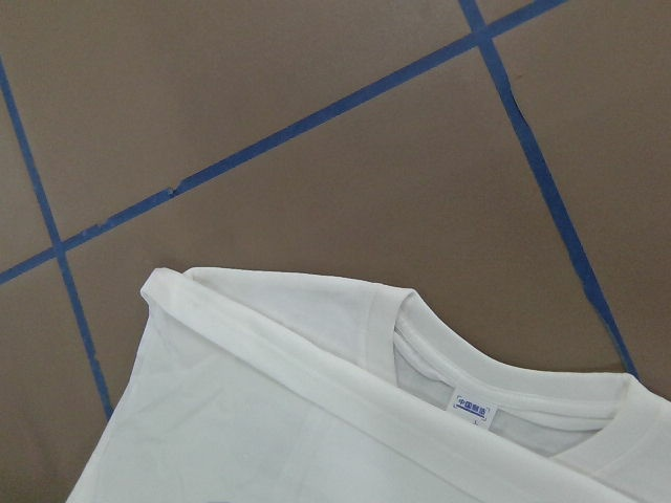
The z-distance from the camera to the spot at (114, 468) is 40 cm.
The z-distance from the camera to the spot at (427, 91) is 34 cm.
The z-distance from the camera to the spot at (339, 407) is 35 cm.
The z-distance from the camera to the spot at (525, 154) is 33 cm.
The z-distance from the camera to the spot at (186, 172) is 39 cm.
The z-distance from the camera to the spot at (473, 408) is 33 cm.
